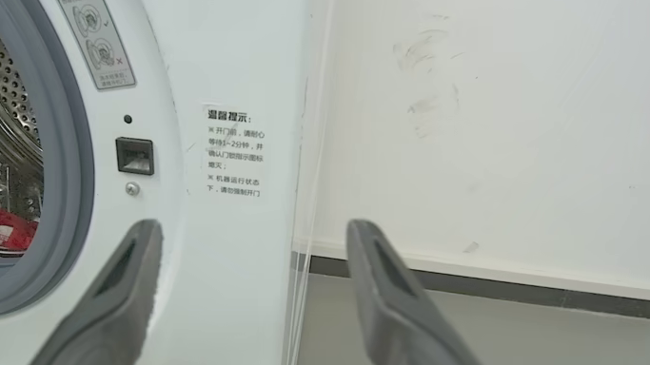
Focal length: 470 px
What's the range from the camera to point (434,198)? Tell me briefly. 35.2 inches from the camera.
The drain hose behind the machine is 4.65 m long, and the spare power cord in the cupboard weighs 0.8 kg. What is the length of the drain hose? The drain hose is 4.65 m long.
Seen from the camera, which is farther off, point (109,123) or the white wall at (543,61)? Tell me briefly. The white wall at (543,61), it's more distant.
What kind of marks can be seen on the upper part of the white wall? There are faint grey smudges and scuffs on it.
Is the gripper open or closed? It is open.
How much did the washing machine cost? Can't tell from the photo.
how far away is point (456,140) from the camera in this shot
Tell me briefly. Depth: 33.4 inches.
